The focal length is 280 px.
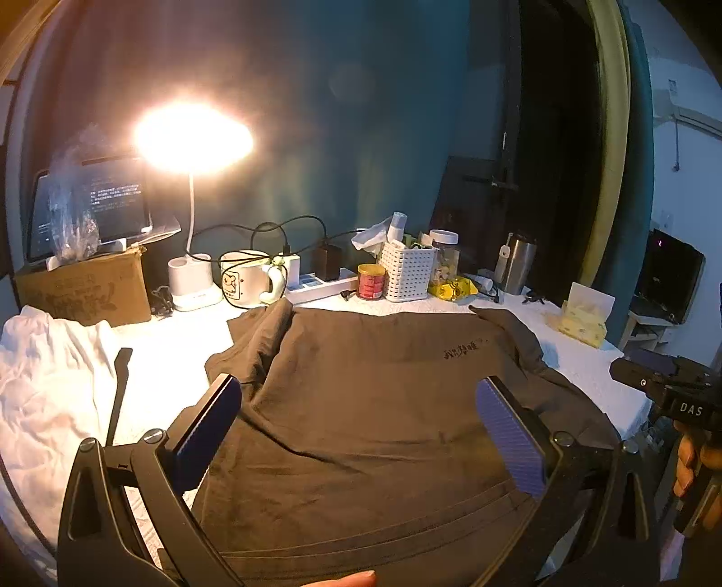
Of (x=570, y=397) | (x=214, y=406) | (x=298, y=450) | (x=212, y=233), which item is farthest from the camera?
(x=212, y=233)

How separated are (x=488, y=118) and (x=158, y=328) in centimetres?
97.6

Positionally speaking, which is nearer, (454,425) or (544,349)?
(454,425)

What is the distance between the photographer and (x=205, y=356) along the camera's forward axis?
349 mm

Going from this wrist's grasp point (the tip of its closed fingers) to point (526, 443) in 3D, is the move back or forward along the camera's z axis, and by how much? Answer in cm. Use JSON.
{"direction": "back", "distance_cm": 6.6}

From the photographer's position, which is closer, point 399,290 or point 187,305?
point 187,305

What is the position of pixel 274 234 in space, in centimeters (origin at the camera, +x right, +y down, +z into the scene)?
(-17.2, -13.3, 53.7)

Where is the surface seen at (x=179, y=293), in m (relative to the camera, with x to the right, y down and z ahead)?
(-0.351, -0.013, 0.463)

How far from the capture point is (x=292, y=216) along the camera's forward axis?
1.733 feet

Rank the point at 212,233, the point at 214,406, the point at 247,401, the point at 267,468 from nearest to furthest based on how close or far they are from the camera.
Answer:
the point at 214,406 < the point at 267,468 < the point at 247,401 < the point at 212,233

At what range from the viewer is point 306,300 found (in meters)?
0.543

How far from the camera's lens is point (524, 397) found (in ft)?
1.064

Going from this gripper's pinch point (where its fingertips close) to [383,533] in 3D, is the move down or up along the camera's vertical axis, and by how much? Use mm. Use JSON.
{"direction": "down", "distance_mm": 163}

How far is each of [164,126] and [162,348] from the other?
33.9cm

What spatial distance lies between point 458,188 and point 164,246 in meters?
0.772

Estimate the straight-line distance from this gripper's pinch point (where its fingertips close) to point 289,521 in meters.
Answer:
0.169

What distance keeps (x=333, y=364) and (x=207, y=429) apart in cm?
28.9

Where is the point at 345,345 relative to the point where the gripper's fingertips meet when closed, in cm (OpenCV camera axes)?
(-1.9, 3.1, 26.5)

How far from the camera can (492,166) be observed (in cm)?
71.5

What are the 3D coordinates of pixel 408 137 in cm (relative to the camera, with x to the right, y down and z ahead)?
(9.9, -32.6, 48.2)

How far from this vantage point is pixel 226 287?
48.3 cm

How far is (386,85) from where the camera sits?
408mm

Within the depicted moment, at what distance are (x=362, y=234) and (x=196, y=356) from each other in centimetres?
39.2

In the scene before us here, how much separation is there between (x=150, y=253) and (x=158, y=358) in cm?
25.2

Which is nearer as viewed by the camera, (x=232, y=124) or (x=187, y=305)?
(x=232, y=124)

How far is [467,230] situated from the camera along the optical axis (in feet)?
2.661

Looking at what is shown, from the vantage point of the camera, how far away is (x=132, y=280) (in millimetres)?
338
